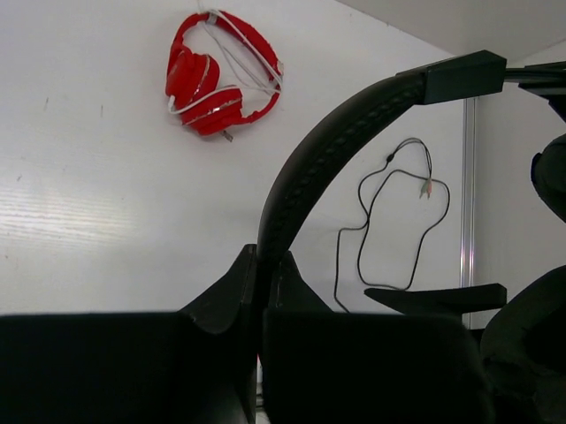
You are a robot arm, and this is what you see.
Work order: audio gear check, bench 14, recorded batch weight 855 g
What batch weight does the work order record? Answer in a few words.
855 g
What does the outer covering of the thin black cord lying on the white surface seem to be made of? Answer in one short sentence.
It seems to be made of plastic or rubber.
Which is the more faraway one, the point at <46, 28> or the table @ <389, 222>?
table @ <389, 222>
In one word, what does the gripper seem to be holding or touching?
Headphones
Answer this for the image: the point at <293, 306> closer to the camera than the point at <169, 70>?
Yes
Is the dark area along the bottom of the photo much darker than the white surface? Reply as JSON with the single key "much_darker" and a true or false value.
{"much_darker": true}
